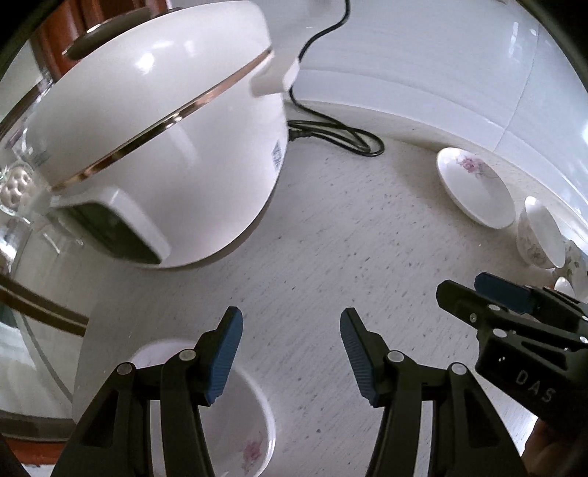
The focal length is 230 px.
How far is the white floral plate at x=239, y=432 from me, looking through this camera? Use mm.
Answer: About 134 millimeters.
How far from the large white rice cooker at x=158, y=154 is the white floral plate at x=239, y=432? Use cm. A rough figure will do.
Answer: Somewhere around 20 centimeters.
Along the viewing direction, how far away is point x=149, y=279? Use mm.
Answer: It's roughly 197 millimeters from the lens.
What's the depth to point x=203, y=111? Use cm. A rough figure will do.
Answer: It's 9 centimeters away.
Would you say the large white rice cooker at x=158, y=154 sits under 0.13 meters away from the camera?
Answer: yes
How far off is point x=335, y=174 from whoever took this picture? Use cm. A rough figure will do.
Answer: About 24 centimeters.
